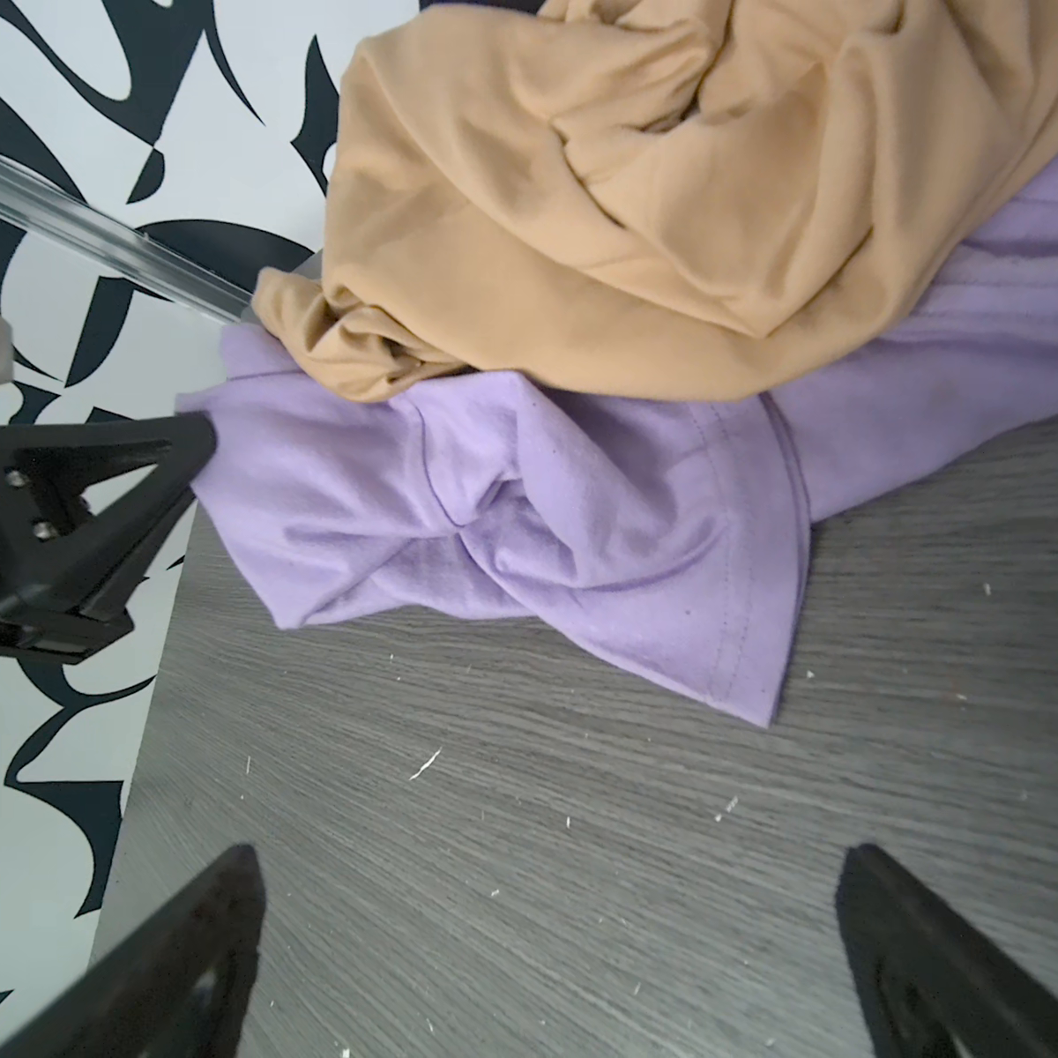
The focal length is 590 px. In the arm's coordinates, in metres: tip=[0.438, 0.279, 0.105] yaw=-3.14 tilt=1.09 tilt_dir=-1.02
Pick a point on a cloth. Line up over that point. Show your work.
Cloth: at (649, 196)
Where the gripper would land: (785, 840)
Gap right in the picture: about 0.015 m, after correcting for the viewing angle (in raw pixels, the point is left of the landing spot)
Gap up in the picture: about 0.145 m
Picture right, in the arm's axes = (cos(yaw), sin(yaw)) = (cos(-3.14), sin(-3.14)) = (-1.000, -0.002)
Picture up, in the arm's axes = (-sin(yaw), cos(yaw)) = (0.002, -1.000)
Move = gap right * picture right + gap up * picture up = 0.015 * (-1.000, -0.002) + 0.145 * (0.002, -1.000) = (-0.015, -0.145) m
Target = tip + move = (0.438, 0.279) + (-0.015, -0.145) = (0.423, 0.134) m
Length of the move = sqrt((-0.015)^2 + (-0.145)^2) = 0.146 m
Lined up to begin with (within 0.02 m)? 0.146 >= 0.02, so no
